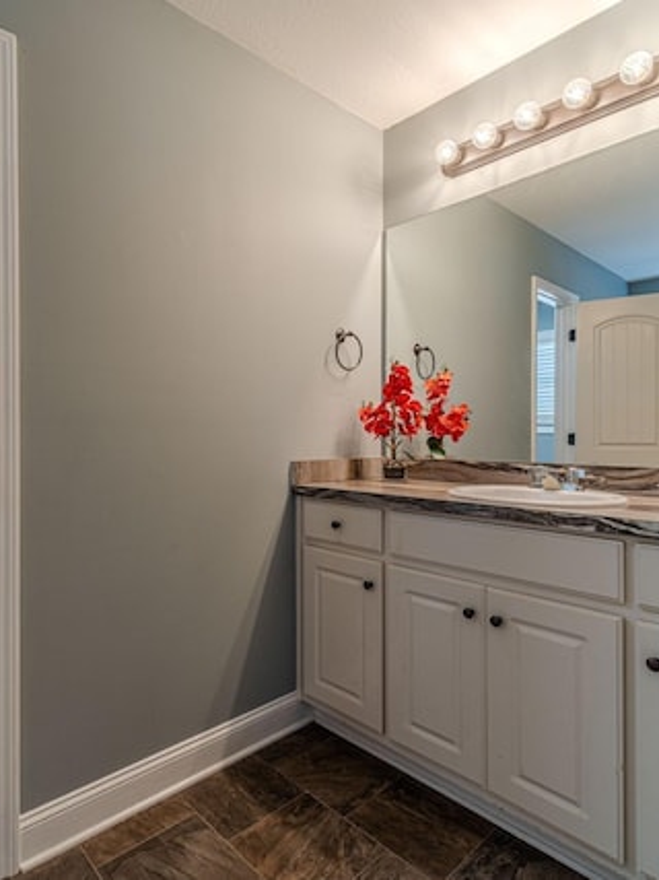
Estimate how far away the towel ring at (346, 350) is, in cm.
202.7
